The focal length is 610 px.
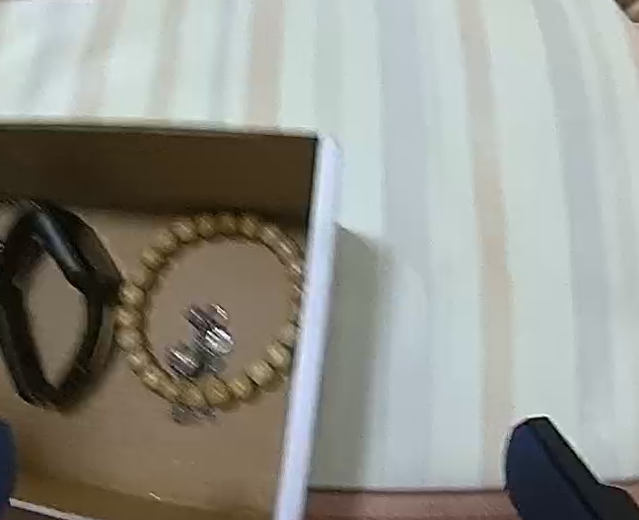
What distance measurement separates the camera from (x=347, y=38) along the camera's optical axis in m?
0.263

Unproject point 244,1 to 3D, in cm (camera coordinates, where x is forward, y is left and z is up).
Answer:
(27.2, 3.4, 12.4)

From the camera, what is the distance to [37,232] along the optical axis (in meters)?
0.205

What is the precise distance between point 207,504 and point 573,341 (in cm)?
15.1

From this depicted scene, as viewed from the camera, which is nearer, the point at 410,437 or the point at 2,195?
the point at 410,437

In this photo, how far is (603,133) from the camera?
0.793 feet

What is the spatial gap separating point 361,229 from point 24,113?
6.53 inches

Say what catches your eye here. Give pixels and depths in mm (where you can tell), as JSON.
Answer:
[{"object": "bead bracelet", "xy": [156, 271]}, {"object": "band", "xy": [57, 311]}, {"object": "box", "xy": [87, 163], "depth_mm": 201}]

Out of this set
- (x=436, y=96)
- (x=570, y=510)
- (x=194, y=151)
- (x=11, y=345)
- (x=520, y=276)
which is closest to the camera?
(x=570, y=510)

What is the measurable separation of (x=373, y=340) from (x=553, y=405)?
75 mm

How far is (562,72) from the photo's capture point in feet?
0.823

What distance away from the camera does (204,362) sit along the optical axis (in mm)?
221

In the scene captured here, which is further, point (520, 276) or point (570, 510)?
point (520, 276)

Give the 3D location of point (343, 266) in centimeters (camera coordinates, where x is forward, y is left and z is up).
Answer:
(23.3, -0.9, -0.3)

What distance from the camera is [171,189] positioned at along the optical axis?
21.6cm

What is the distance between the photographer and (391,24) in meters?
0.265

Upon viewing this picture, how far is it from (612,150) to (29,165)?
9.39 inches

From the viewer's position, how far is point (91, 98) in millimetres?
258
